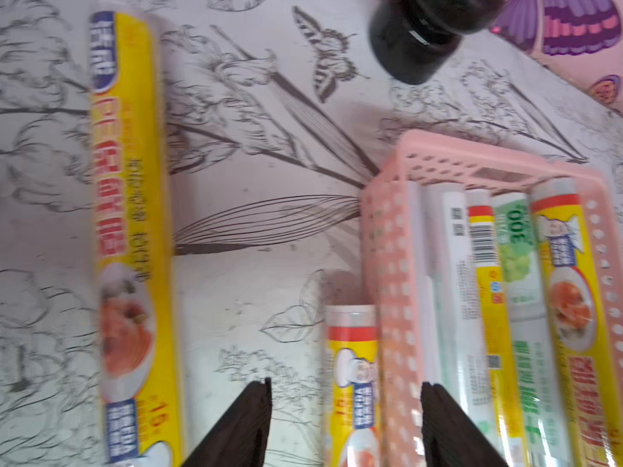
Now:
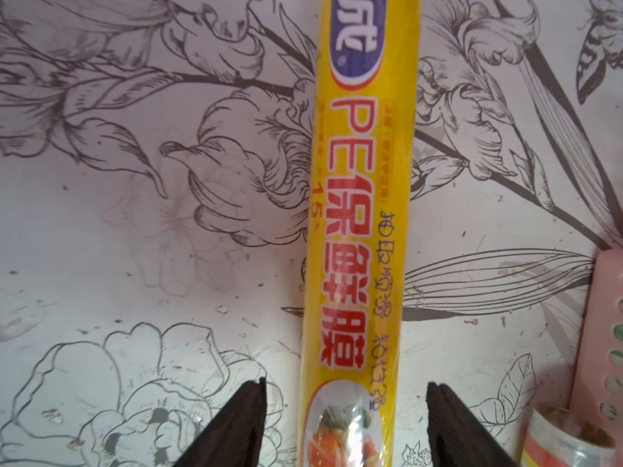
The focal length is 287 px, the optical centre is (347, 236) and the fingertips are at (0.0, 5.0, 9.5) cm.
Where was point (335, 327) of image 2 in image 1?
[102, 231]
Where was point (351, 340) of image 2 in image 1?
[113, 236]
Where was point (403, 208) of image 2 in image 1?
[150, 157]
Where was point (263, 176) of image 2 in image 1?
[70, 165]
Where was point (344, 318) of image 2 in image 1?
[108, 223]
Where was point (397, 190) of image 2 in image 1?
[140, 146]
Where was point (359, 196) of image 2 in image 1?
[110, 150]
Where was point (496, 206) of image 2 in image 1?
[269, 170]
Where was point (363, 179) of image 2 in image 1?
[111, 141]
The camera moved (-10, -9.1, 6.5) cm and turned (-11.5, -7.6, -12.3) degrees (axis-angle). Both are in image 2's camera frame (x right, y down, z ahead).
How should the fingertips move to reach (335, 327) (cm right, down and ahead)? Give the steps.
Same point in image 1: (102, 231)
Lens distortion: small
Corrected for the turn = (102, 231) rotated by (11.5, 7.6, 12.3) degrees = (165, 130)
Shift in y = 130 - 327 = -197 px
Pixels from centre = 130 - 236 = -106 px
Depth = (focal length × move down - pixels from centre × move ahead) / shift = (287 × (-9.1) - (-106) × 6.5) / (-197) = (-2611.7 - (-689)) / (-197) = -1922.7 / (-197) = 9.8 cm
Right of the camera ≈ -0.4 cm
Down from the camera ≈ 2.9 cm
Offset = (right, down, depth) - fingertips = (-0.4, 2.9, 9.8) - (0.0, 5.0, 9.5) = (-0.4, -2.1, 0.3) cm
Between the fingers? no
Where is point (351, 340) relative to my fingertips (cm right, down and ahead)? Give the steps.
Same point in image 1: (113, 236)
Lens distortion: small
Corrected for the turn = (113, 236) rotated by (11.5, 7.6, 12.3) degrees = (174, 137)
Shift in y = 137 - 340 = -203 px
Pixels from centre = 137 - 236 = -99 px
Depth = (focal length × move down - pixels from centre × move ahead) / shift = (287 × (-9.1) - (-99) × 6.5) / (-203) = (-2611.7 - (-643.5)) / (-203) = -1968.2 / (-203) = 9.7 cm
Right of the camera ≈ 0.1 cm
Down from the camera ≈ 3.3 cm
Offset = (right, down, depth) - fingertips = (0.1, 3.3, 9.7) - (0.0, 5.0, 9.5) = (0.1, -1.7, 0.2) cm
Between the fingers? maybe
